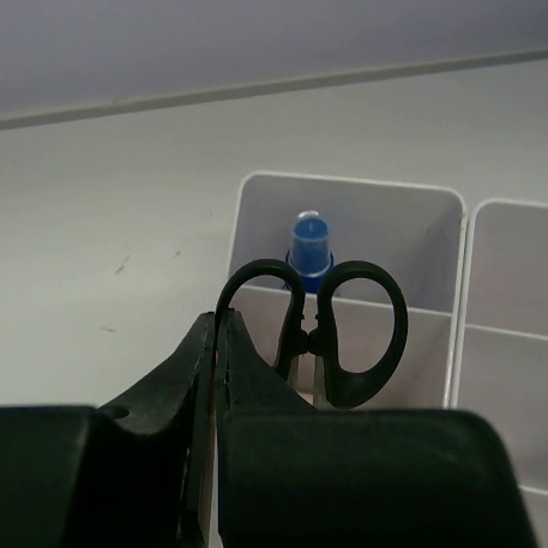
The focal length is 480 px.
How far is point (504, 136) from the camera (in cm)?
39.8
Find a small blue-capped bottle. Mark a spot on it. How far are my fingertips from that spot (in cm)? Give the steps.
Where the fingertips would meet: pixel (220, 325), depth: about 14.9 cm
Small blue-capped bottle: pixel (311, 257), depth: about 20.2 cm
Forward = object depth - fingertip depth = 20.2 - 14.9 = 5.3 cm
Right of the fingertips: about 3.7 cm
Down from the fingertips: about -2.2 cm
Distance = sqrt(forward^2 + right^2 + down^2) = sqrt(5.3^2 + 3.7^2 + (-2.2)^2) = 6.8 cm
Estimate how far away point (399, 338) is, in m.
0.17
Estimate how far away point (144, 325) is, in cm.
33.1
